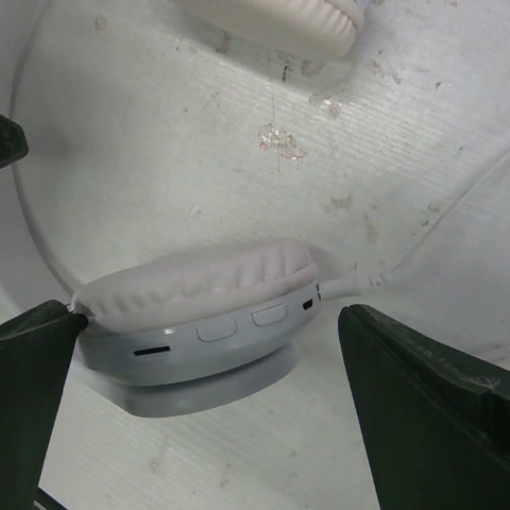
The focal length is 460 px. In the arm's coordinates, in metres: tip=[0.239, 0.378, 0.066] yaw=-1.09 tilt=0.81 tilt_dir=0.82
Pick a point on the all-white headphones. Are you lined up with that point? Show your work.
All-white headphones: at (320, 34)
Going straight down, the gripper lands at: (206, 310)
Error right in the image ~ 0.031 m
Error up in the image ~ 0.088 m
Image right, in the arm's axes = (cos(yaw), sin(yaw)) = (cos(-1.09), sin(-1.09)) = (0.462, -0.887)
Image up, in the arm's axes = (-sin(yaw), cos(yaw)) = (0.887, 0.462)
Move = error right * image right + error up * image up = 0.031 * (0.462, -0.887) + 0.088 * (0.887, 0.462) = (0.092, 0.013) m
Goal = tip + move = (0.239, 0.378) + (0.092, 0.013) = (0.331, 0.391) m
Length of the move = sqrt(0.092**2 + 0.013**2) = 0.093 m
Lined up (within 0.02 m)? 0.093 >= 0.02, so no
